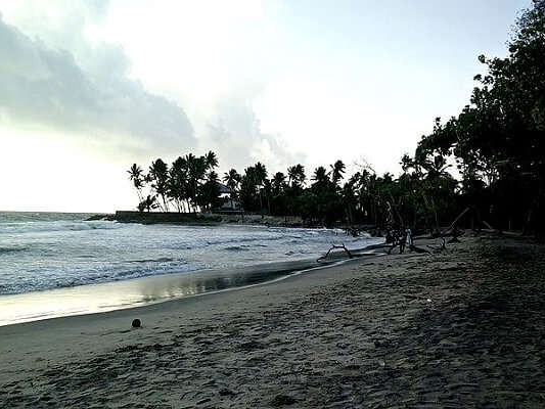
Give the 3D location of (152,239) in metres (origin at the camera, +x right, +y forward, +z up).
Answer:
(-11.00, 37.27, -3.25)

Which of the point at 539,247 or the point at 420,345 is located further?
the point at 539,247

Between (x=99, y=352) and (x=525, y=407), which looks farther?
(x=99, y=352)

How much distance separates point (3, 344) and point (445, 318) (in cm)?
724

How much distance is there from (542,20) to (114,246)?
26569 millimetres

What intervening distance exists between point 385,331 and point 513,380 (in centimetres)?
208

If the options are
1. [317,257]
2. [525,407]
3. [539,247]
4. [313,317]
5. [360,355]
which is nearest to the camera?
[525,407]

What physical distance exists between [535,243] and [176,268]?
19878mm

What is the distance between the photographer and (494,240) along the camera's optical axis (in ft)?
88.3

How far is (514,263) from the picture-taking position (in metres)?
13.8

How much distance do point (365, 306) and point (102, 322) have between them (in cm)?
527

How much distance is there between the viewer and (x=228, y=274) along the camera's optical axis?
55.7ft

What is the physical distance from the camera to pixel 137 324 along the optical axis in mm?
7681

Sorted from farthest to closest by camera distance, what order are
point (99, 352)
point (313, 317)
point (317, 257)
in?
point (317, 257) > point (313, 317) > point (99, 352)

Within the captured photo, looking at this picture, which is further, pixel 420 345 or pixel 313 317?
pixel 313 317

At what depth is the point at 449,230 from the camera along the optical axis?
37.8 metres

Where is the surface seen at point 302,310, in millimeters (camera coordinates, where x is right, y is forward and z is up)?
(570, 7996, -2062)

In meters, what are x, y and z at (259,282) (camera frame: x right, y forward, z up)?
(-0.47, 14.24, -2.73)

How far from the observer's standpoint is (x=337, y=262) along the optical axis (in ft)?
67.4

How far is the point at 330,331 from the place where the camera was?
19.9ft

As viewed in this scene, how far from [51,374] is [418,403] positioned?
4353 millimetres

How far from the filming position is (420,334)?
5.39 m

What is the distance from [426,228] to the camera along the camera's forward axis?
5625cm
